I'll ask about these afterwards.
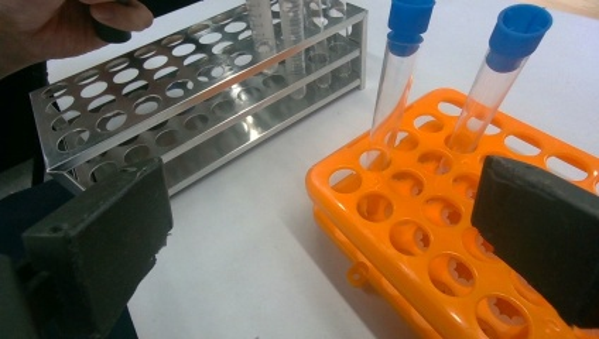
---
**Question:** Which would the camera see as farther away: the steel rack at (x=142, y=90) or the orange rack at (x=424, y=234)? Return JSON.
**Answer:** {"estimate": "steel rack"}

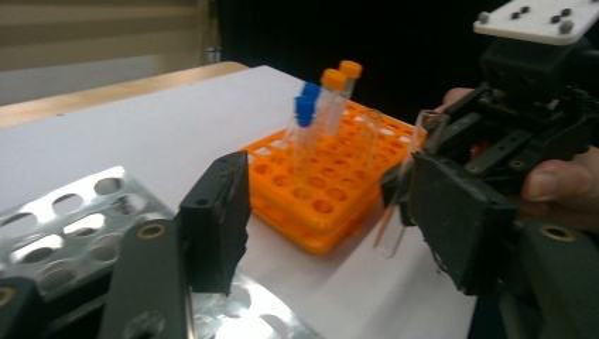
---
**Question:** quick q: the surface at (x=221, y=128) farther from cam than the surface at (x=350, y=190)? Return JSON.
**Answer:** {"estimate": true}

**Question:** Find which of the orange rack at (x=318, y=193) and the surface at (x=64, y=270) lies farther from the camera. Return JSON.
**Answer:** {"estimate": "orange rack at (x=318, y=193)"}

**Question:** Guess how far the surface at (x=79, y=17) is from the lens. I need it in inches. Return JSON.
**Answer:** {"estimate_in": 52.2}

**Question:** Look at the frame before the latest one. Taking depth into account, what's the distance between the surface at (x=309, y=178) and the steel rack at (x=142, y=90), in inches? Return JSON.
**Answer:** {"estimate_in": 5.2}

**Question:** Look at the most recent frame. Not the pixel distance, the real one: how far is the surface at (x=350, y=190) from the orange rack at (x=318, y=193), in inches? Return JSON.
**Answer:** {"estimate_in": 1.3}

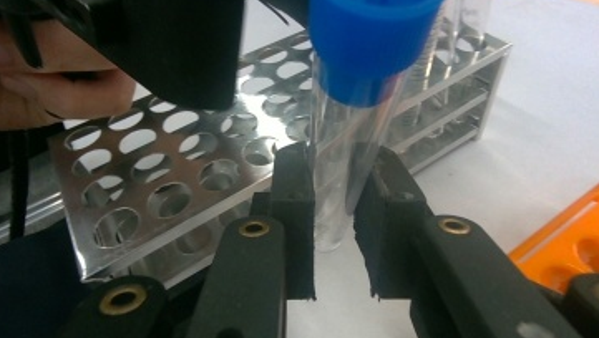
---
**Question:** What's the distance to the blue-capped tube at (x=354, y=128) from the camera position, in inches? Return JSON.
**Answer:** {"estimate_in": 2.2}

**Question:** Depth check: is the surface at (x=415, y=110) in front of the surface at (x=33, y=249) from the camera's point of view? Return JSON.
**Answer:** {"estimate": true}

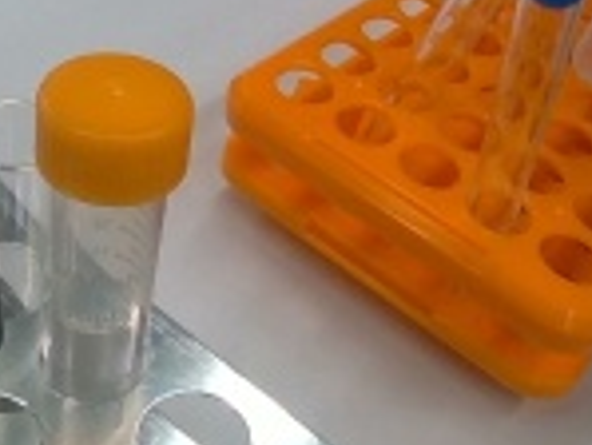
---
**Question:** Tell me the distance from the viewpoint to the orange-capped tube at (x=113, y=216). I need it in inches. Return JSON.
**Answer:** {"estimate_in": 4.5}

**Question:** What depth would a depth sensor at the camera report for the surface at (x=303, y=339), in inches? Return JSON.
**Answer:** {"estimate_in": 9.8}

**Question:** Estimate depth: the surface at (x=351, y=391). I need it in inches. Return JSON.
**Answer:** {"estimate_in": 9.4}

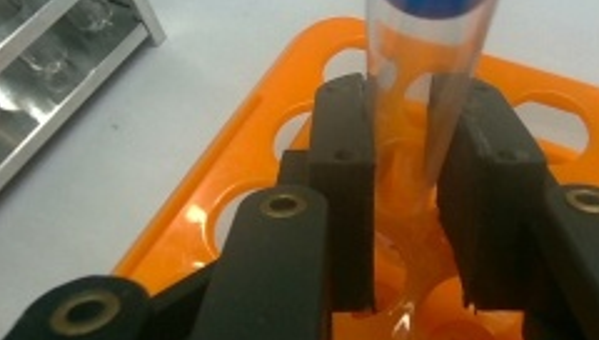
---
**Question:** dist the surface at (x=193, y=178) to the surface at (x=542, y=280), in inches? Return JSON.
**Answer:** {"estimate_in": 2.9}

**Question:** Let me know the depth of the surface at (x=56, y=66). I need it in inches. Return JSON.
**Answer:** {"estimate_in": 7.5}

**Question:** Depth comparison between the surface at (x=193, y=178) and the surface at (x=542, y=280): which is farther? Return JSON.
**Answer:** {"estimate": "surface at (x=193, y=178)"}

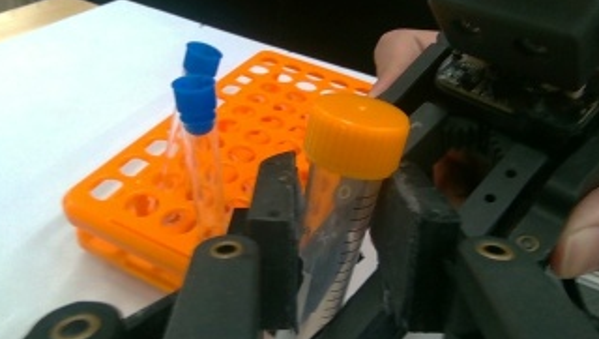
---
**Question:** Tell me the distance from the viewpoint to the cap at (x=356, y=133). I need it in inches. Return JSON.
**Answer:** {"estimate_in": 3.2}

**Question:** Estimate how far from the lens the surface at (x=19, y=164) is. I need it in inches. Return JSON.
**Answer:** {"estimate_in": 11.1}

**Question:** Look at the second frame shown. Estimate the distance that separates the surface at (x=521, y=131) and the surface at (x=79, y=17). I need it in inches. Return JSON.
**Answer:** {"estimate_in": 67.1}

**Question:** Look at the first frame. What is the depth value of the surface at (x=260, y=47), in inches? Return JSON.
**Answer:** {"estimate_in": 8.6}

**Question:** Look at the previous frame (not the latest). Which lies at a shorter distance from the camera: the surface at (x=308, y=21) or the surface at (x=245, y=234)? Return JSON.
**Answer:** {"estimate": "surface at (x=245, y=234)"}

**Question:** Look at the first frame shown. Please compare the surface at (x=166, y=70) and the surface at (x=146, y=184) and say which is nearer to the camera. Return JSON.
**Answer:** {"estimate": "surface at (x=146, y=184)"}

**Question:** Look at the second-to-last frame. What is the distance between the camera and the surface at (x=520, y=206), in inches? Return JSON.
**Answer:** {"estimate_in": 2.9}

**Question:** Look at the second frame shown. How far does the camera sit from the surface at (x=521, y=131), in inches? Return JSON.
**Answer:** {"estimate_in": 7.3}

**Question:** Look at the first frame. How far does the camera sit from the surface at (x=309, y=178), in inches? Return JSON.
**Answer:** {"estimate_in": 6.7}

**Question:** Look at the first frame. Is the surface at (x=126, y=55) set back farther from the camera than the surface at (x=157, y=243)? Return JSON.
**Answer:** {"estimate": true}

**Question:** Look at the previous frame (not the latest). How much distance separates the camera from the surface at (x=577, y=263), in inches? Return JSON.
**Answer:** {"estimate_in": 2.4}

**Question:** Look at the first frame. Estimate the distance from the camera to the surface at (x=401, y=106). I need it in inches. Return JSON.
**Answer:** {"estimate_in": 5.8}

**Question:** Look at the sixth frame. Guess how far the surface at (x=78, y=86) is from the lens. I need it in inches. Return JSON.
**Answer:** {"estimate_in": 14.4}

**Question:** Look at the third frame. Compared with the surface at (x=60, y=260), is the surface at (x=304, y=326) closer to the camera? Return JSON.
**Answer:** {"estimate": true}

